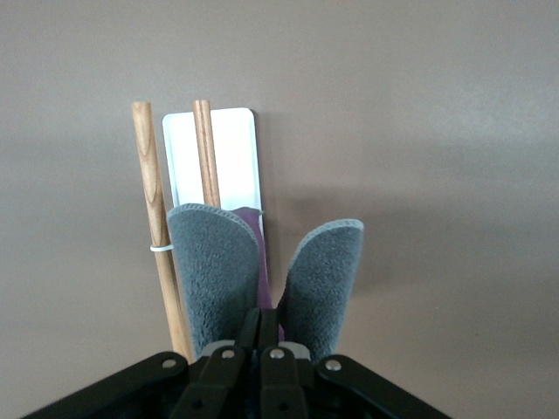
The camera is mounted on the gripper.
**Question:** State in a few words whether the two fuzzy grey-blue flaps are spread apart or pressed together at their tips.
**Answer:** spread apart

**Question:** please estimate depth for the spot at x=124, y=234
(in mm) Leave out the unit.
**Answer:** 430

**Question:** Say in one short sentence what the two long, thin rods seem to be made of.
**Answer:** They seem to be made of wood.

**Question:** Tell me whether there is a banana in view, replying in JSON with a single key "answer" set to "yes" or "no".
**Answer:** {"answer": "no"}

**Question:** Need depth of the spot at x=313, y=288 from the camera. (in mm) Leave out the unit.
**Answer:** 189

